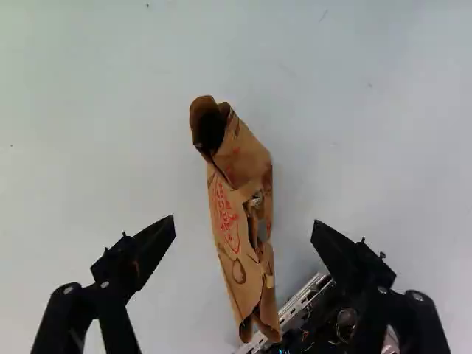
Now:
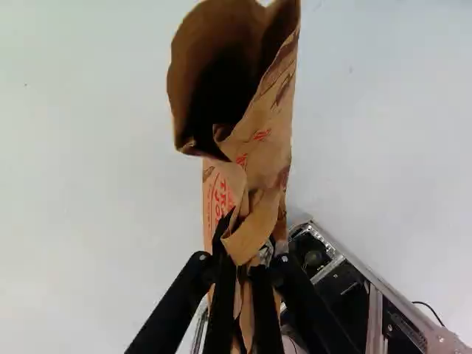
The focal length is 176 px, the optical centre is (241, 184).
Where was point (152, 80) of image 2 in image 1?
[142, 125]
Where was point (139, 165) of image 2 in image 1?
[140, 218]
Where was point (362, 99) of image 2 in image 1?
[387, 117]
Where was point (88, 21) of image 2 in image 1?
[66, 68]
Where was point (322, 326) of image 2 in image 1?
on the gripper
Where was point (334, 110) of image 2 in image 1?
[354, 134]
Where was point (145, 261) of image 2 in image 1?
[158, 316]
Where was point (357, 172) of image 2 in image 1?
[387, 202]
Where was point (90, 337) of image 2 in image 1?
out of view
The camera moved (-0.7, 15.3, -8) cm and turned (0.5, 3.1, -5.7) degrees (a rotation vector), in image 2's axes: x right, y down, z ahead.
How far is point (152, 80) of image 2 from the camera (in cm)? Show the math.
In image 1: (142, 125)
Lens distortion: small
With the camera's turn undone = (142, 125) rotated by (-0.5, -3.1, 5.7) degrees = (136, 115)
Parallax in y = 115 − 80 = 35 px
Pixels from centre = 115 − 184 = -69 px
Depth = (focal length × move down − pixels from centre × move ahead) / parallax = (176 × 15.3 − (-69) × (-8)) / 35 = (2692.8 − 552) / 35 = 2140.8 / 35 = 61.2 cm
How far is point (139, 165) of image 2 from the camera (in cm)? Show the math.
In image 1: (140, 218)
Lens distortion: small
With the camera's turn undone = (140, 218) rotated by (-0.5, -3.1, 5.7) degrees = (124, 210)
Parallax in y = 210 − 165 = 45 px
Pixels from centre = 210 − 184 = 26 px
Depth = (focal length × move down − pixels from centre × move ahead) / parallax = (176 × 15.3 − 26 × (-8)) / 45 = (2692.8 − (-208)) / 45 = 2900.8 / 45 = 64.5 cm
